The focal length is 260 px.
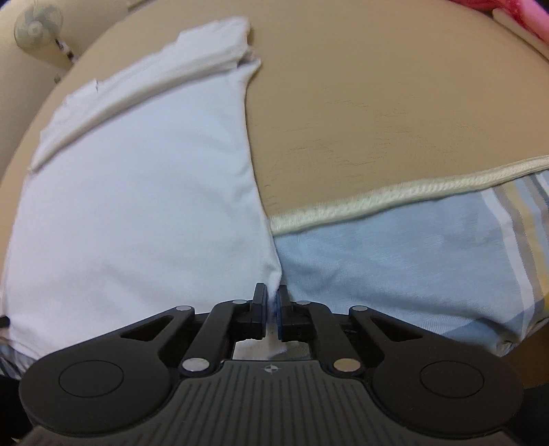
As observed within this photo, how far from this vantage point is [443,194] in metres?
0.172

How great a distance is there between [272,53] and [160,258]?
0.312 m

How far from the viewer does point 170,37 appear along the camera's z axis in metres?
0.462

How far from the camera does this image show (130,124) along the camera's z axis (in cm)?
29.2

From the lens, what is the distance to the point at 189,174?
0.225 m

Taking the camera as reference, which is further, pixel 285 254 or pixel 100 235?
pixel 100 235

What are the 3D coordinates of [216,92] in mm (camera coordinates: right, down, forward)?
(-65, -163, 269)

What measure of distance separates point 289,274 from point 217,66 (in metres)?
0.291

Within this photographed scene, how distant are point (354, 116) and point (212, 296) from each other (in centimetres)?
20.4

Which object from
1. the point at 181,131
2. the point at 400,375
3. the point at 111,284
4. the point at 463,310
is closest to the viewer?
the point at 400,375

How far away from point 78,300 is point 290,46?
0.426 m

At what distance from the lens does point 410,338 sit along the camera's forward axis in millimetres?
69

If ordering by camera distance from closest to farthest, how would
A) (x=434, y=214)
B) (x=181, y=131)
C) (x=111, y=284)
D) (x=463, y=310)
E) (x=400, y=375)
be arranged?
(x=400, y=375)
(x=463, y=310)
(x=434, y=214)
(x=111, y=284)
(x=181, y=131)

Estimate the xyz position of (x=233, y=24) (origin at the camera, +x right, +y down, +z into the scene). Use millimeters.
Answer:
(-66, -353, 334)

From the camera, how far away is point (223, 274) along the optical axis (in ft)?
0.564

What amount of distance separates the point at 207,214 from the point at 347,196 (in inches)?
4.38

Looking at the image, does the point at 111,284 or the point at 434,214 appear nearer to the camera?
the point at 434,214

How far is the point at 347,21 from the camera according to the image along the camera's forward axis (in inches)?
13.07

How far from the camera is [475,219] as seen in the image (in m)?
0.157

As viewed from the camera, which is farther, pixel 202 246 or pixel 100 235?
pixel 100 235

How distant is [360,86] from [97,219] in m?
0.325

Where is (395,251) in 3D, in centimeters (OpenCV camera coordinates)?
(8.6, 1.5, 16.5)

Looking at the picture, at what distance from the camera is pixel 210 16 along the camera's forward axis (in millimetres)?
479
